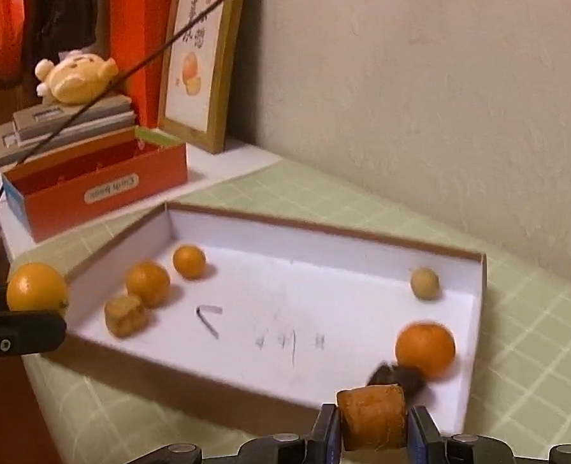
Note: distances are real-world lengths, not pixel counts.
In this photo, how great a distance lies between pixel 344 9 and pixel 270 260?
36.2cm

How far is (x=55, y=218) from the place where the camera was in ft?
1.78

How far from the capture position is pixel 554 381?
0.30m

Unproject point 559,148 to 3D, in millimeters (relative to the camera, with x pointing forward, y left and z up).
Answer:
(417, -268, 93)

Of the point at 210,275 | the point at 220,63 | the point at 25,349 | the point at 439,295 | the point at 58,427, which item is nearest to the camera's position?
the point at 25,349

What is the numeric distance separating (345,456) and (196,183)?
0.48 meters

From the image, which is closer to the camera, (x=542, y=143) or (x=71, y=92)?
(x=542, y=143)

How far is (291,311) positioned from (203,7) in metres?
0.62

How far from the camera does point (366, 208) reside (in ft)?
1.83

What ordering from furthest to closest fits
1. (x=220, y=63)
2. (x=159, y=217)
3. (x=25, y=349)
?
(x=220, y=63) → (x=159, y=217) → (x=25, y=349)

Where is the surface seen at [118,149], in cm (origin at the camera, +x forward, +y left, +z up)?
(74.8, 27.7, 14.0)

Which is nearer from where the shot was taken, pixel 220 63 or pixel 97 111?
pixel 220 63

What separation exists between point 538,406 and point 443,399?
7.1 centimetres

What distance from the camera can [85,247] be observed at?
512 millimetres

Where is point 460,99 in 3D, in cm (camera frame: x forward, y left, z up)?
(49.8, -18.9, 15.4)

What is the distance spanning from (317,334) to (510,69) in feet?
1.09

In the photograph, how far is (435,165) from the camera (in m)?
0.55

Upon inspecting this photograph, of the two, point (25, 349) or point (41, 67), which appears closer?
point (25, 349)

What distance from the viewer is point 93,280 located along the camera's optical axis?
406 mm

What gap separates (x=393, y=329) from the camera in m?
0.36

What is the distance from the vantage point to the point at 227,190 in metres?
0.62

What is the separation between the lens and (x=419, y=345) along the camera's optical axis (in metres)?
0.30

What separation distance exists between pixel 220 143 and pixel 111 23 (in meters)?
0.52
